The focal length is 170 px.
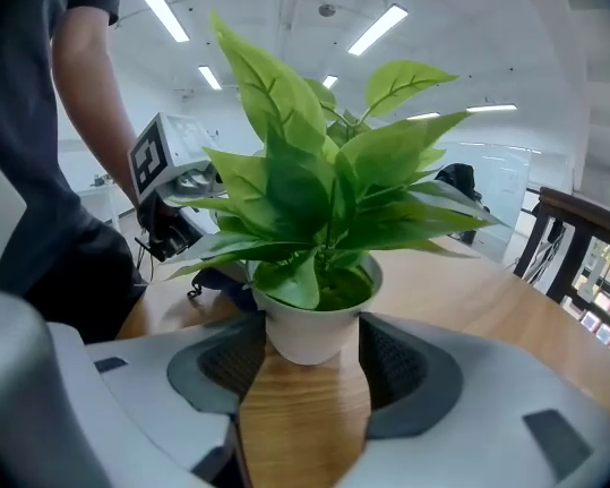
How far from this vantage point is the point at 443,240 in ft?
1.65

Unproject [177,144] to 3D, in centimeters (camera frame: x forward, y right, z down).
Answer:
(12.6, -12.4, -9.3)

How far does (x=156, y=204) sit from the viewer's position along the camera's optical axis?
13.6 centimetres

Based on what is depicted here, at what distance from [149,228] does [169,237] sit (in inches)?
0.97

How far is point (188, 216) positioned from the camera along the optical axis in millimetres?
145

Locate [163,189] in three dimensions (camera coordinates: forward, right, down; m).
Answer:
(0.136, -0.141, -0.051)

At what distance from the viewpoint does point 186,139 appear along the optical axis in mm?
140

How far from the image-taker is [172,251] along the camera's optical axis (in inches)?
6.98

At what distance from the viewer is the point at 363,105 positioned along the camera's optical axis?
393.1 centimetres

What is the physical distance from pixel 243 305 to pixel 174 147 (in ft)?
0.60

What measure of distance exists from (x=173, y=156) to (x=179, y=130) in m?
0.04

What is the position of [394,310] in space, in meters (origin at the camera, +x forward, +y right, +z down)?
(0.226, 0.129, 0.099)

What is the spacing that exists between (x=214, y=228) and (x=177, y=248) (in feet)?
0.21

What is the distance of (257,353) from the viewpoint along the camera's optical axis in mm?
88

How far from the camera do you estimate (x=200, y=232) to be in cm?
14.7

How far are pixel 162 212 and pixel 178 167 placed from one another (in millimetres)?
51

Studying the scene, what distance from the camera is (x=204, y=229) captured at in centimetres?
14.9
